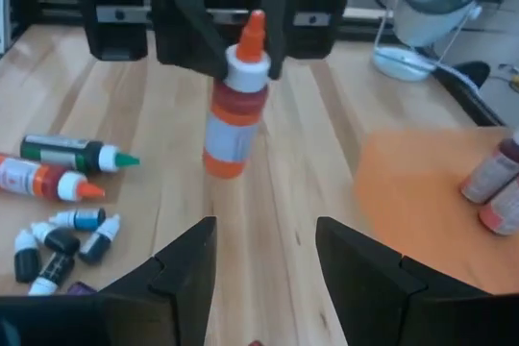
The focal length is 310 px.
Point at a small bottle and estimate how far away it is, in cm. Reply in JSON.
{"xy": [23, 177], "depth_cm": 29.2}
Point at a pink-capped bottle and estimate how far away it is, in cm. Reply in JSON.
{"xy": [512, 158], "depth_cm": 30.9}
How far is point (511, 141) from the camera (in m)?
0.31
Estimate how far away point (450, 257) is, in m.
0.31
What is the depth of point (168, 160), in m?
0.36
